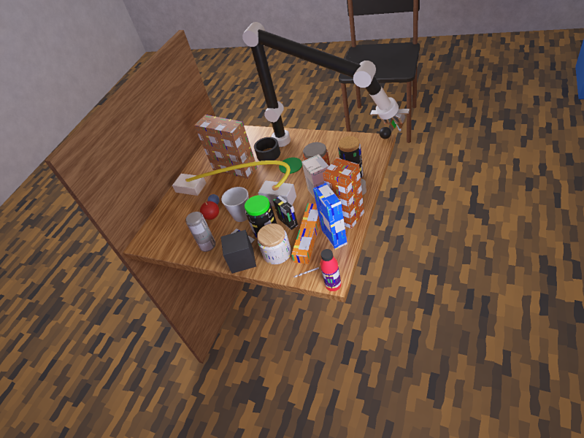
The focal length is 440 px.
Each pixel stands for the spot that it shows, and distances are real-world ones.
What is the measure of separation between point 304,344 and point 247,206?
3.062 feet

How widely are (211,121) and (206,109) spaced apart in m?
0.306

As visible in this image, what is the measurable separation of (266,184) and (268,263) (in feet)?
0.940

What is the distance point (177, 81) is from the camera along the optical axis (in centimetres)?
158.3

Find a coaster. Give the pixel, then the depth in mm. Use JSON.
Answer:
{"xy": [293, 163], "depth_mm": 1579}

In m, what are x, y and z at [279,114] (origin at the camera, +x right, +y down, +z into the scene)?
(-0.043, -0.375, 1.576)

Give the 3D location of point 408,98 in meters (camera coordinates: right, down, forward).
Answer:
(0.676, -0.702, 2.556)

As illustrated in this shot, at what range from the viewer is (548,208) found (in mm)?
2240

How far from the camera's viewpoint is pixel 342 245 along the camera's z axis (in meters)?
1.285

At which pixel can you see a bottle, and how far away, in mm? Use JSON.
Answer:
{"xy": [330, 271], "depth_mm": 1121}

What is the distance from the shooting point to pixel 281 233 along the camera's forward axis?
1238mm

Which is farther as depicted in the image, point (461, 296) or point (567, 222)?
point (567, 222)

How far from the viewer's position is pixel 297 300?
7.050 feet

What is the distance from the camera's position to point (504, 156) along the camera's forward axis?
2.549 m

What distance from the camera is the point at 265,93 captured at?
1.515 m

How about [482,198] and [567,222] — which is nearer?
[567,222]

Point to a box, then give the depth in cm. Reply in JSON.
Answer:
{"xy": [331, 215], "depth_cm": 118.1}

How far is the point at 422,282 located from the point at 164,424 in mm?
1305

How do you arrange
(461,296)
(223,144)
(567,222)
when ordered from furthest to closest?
1. (567,222)
2. (461,296)
3. (223,144)

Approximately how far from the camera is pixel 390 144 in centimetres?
155.5
